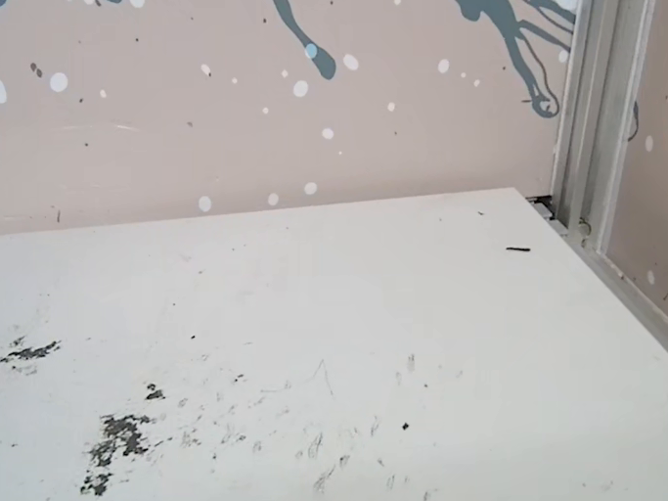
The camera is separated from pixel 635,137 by 469 millimetres.
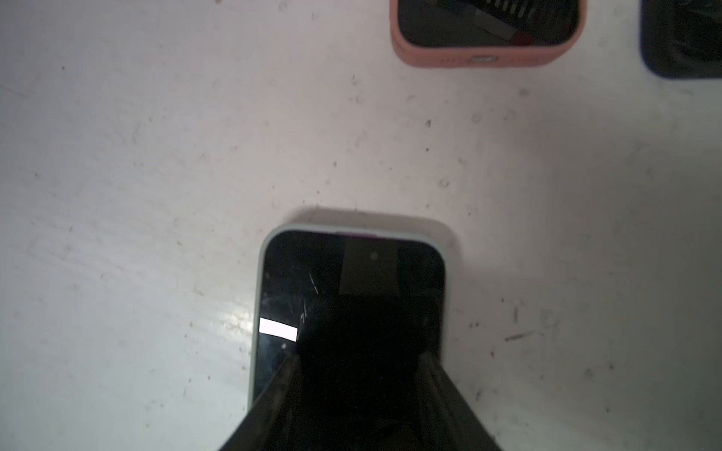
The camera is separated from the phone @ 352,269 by 89 millimetres.
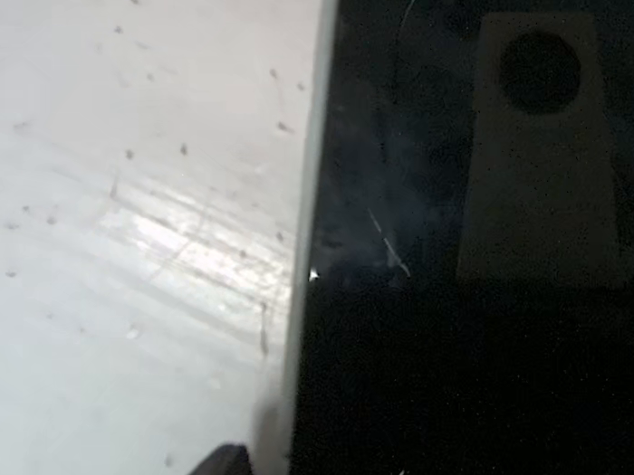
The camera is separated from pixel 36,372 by 122 millimetres.
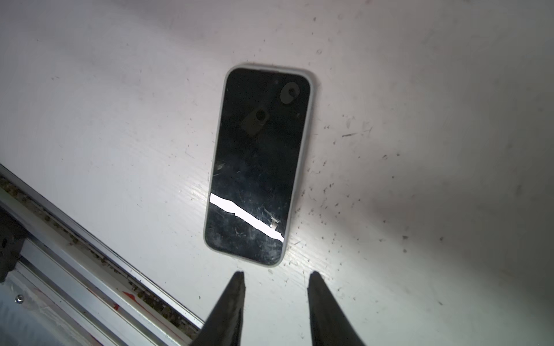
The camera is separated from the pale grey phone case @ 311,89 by 147 millimetres.
